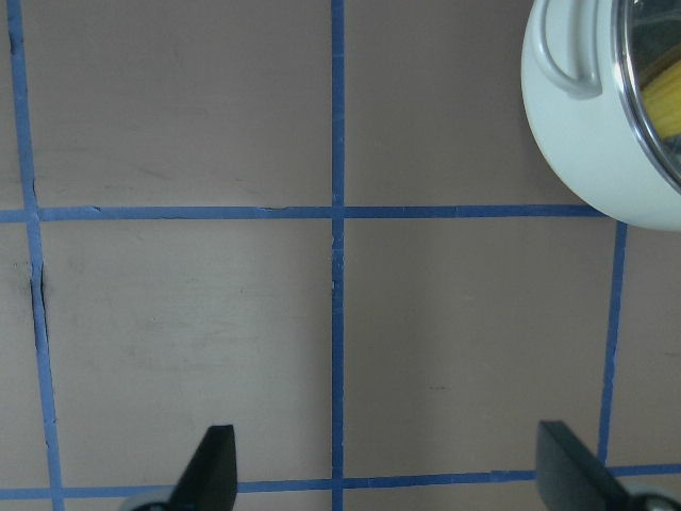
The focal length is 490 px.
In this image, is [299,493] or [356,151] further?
[299,493]

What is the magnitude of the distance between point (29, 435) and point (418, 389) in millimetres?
332

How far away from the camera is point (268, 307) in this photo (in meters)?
0.409

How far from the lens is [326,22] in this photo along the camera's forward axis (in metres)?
0.379

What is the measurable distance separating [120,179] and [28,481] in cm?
27.2

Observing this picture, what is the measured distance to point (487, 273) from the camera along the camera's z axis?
41.6 cm

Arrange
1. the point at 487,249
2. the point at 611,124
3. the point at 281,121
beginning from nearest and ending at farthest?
the point at 611,124
the point at 281,121
the point at 487,249

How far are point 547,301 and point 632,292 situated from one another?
0.076 metres

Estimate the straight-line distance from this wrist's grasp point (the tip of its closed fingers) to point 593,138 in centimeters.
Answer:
23.2

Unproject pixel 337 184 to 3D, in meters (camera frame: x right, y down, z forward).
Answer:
(-0.006, -0.057, 0.397)

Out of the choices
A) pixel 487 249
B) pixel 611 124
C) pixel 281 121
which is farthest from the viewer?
pixel 487 249

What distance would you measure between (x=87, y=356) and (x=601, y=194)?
16.09 inches

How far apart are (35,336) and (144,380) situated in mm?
93

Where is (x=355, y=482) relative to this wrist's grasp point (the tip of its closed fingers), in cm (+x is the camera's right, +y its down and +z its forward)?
(-0.2, 14.4, 27.6)

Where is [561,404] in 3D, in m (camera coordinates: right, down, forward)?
(0.192, 0.133, 0.437)

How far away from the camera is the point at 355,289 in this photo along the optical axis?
1.348 feet

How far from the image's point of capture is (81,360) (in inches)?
15.98

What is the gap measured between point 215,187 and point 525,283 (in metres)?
0.269

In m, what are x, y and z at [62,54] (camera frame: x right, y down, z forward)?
(-0.214, -0.151, 0.371)

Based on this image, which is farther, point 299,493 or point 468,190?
point 299,493

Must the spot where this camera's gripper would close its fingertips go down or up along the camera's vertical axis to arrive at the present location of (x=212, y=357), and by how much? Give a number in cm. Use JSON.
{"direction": "down", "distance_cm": 2.7}

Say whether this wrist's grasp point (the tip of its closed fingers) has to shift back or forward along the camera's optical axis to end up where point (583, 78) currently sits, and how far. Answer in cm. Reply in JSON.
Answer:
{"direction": "forward", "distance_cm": 11.7}

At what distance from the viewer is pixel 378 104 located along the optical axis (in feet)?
1.280

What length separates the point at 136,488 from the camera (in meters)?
0.425

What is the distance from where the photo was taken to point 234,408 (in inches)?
16.53

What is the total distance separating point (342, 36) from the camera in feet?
1.250
